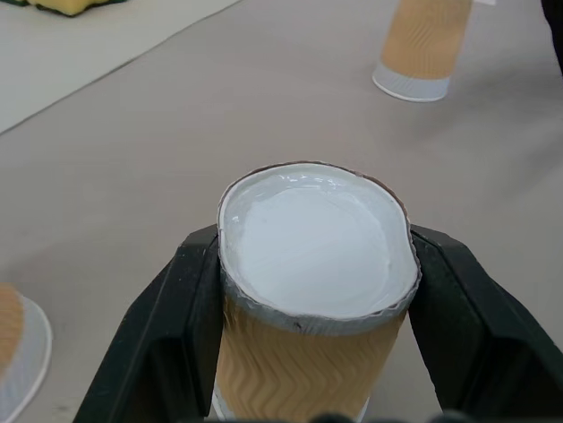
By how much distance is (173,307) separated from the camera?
6.4cm

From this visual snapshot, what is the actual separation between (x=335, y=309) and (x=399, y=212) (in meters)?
0.037

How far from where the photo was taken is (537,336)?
0.061 meters

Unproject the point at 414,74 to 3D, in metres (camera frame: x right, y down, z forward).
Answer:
(0.117, -0.121, 0.311)

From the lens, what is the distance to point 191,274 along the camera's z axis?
72mm

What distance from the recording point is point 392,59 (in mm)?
308

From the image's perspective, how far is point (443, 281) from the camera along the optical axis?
74 millimetres

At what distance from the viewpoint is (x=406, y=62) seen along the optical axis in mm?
305

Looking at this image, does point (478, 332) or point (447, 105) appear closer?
point (478, 332)

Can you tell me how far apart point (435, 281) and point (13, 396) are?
16.3 cm

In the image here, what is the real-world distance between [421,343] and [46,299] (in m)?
0.168

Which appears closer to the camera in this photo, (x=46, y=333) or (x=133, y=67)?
(x=46, y=333)

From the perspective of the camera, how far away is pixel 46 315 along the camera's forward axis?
0.161 meters

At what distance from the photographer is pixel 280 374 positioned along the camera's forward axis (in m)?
0.083

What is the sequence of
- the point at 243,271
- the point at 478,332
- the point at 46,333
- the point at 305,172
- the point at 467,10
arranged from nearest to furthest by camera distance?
the point at 478,332
the point at 243,271
the point at 305,172
the point at 46,333
the point at 467,10

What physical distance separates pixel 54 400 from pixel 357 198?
144mm

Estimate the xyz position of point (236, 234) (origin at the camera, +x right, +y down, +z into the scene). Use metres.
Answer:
(-0.012, 0.006, 0.092)

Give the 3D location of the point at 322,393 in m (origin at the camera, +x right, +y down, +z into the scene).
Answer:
(0.010, 0.045, 0.088)

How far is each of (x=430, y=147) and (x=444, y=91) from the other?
0.286ft

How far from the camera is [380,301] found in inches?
3.05

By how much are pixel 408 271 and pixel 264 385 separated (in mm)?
45

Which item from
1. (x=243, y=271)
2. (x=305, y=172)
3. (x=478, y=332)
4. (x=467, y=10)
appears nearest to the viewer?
(x=478, y=332)
